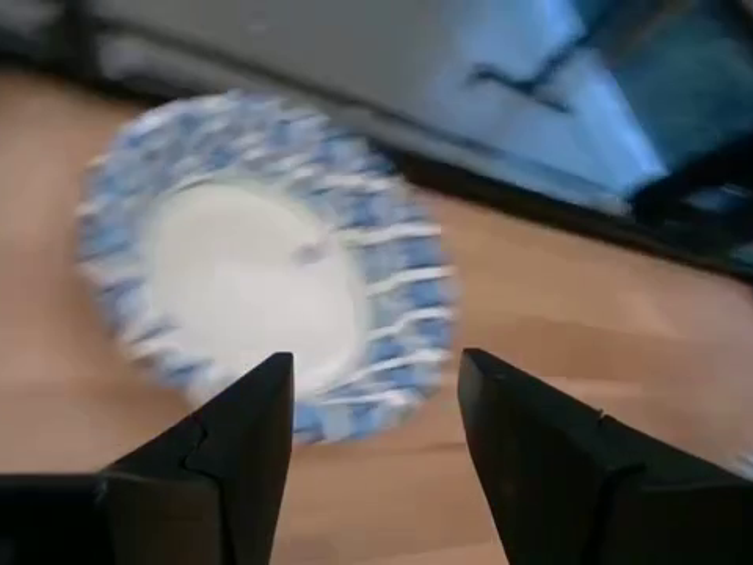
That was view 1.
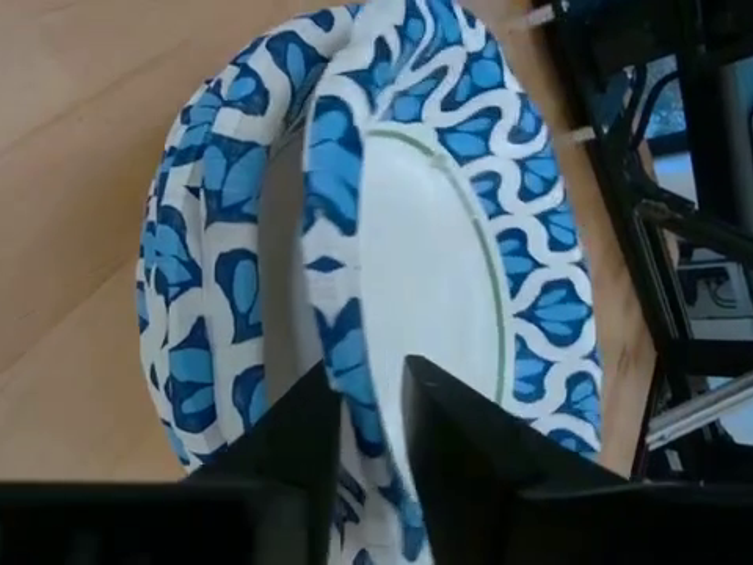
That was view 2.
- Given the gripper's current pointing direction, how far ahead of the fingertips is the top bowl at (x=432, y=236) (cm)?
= 10.3
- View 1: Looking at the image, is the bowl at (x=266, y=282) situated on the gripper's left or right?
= left
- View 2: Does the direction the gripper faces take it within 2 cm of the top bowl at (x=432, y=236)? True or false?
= false
